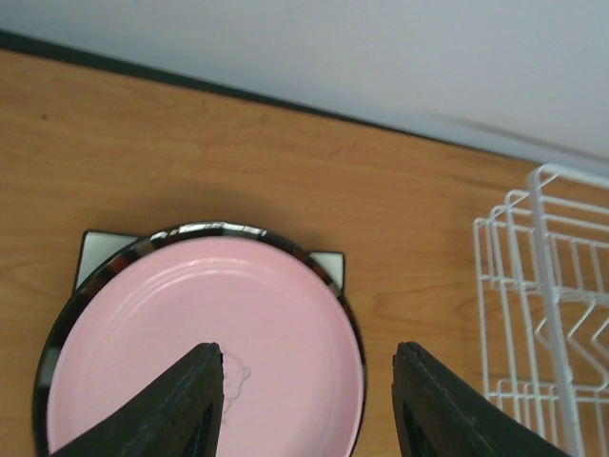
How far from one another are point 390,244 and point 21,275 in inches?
12.72

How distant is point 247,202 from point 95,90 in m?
0.18

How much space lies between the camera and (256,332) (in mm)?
281

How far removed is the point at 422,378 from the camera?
7.4cm

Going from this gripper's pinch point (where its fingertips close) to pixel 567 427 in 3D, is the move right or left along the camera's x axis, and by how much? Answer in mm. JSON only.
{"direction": "right", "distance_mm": 181}

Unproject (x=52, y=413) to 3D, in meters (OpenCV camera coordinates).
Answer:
(-0.145, 0.107, 0.215)

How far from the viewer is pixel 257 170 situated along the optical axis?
367mm

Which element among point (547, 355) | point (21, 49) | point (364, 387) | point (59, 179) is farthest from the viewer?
point (547, 355)

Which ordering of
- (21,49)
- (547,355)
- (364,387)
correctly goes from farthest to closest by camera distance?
(547,355), (21,49), (364,387)

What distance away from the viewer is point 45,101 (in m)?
0.33

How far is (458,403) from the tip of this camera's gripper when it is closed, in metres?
0.04

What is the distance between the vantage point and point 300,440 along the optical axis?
26.4 centimetres

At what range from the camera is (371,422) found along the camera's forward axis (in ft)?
1.05

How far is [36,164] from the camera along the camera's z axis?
312 mm

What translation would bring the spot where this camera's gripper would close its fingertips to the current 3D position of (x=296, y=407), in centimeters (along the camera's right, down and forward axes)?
(-0.5, 9.6, 17.7)

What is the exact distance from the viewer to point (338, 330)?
0.28 m

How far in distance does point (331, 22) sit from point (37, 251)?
1.012 feet

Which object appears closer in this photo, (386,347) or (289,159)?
(386,347)

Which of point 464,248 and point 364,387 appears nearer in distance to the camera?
point 364,387

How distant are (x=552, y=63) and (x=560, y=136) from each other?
134 mm

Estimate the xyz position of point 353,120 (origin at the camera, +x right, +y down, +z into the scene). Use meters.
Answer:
(0.061, -0.129, 0.439)

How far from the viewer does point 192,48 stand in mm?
360

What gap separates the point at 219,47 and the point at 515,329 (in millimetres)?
416

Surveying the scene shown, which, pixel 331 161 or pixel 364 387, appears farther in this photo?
pixel 331 161

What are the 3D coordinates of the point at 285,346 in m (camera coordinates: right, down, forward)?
(-0.012, 0.089, 0.283)

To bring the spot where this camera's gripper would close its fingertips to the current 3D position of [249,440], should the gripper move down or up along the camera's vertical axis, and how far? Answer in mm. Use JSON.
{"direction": "down", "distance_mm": 112}

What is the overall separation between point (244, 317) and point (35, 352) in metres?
0.15
